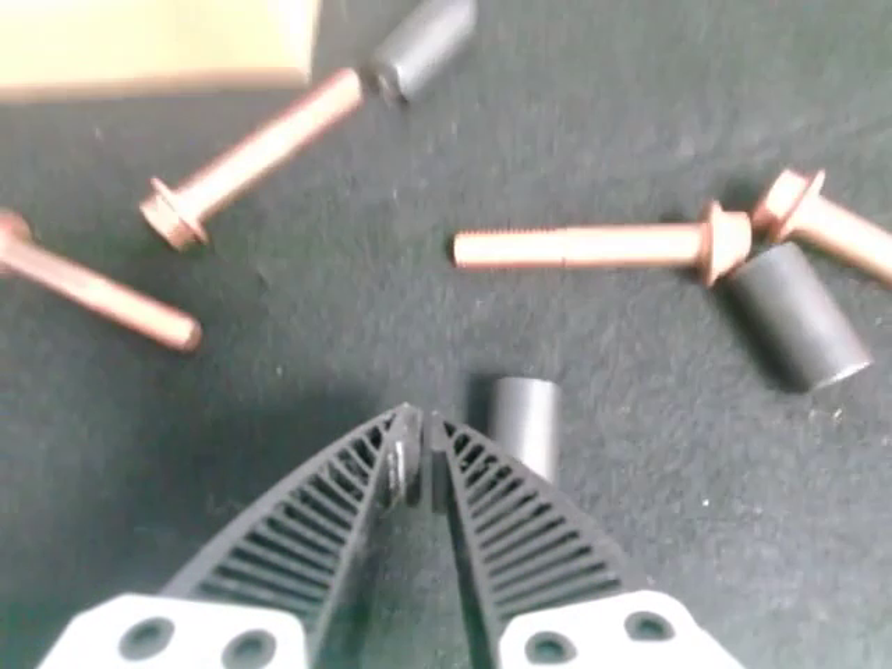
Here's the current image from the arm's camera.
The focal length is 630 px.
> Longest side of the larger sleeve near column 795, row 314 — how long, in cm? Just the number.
3.6
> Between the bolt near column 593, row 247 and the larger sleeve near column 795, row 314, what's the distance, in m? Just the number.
0.052
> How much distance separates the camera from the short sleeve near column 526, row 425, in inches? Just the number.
6.0
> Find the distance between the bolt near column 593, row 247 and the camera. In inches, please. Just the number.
6.8
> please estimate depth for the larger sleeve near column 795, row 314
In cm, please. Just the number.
15.7
